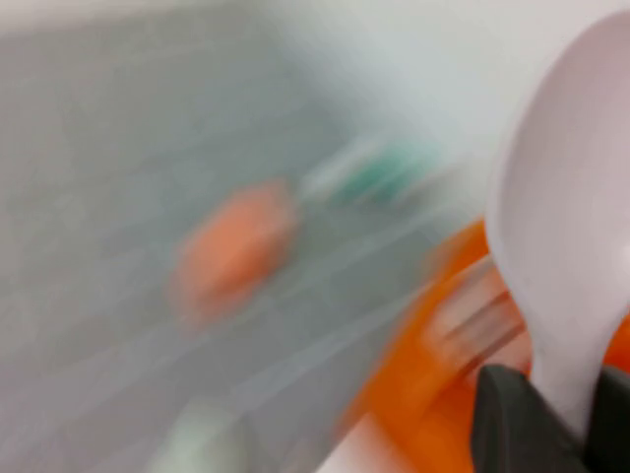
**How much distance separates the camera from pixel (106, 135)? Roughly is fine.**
19 inches

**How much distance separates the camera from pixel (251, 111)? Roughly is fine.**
21 inches

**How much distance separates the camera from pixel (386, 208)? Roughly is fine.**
20 inches

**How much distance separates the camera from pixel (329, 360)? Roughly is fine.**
16 inches

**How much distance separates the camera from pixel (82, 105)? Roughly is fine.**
19 inches

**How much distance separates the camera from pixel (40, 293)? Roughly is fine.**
15 inches

